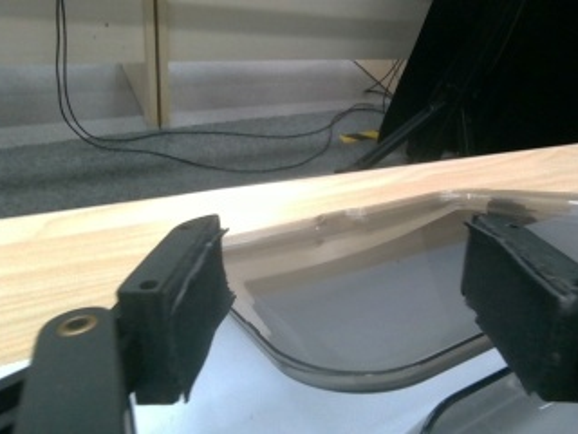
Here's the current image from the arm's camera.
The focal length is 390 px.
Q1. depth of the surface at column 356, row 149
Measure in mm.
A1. About 1569 mm from the camera.

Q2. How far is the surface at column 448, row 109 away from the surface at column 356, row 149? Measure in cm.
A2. Straight line: 39.3 cm.

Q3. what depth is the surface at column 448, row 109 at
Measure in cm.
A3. The surface at column 448, row 109 sits about 129.0 cm away.

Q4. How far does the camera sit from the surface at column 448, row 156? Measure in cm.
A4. Roughly 138.7 cm.

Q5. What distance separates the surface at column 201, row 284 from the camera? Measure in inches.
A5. Approximately 3.2 in.

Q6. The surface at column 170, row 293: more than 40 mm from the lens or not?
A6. yes

